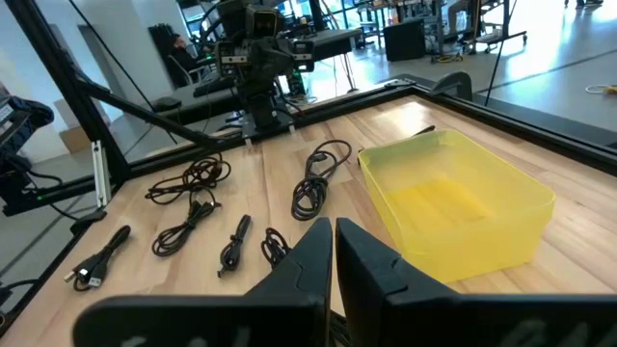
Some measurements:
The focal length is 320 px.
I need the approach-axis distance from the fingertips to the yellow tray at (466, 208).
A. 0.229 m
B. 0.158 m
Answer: A. 0.229 m
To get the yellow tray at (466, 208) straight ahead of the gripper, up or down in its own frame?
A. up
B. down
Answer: B. down
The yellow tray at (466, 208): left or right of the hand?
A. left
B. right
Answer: B. right
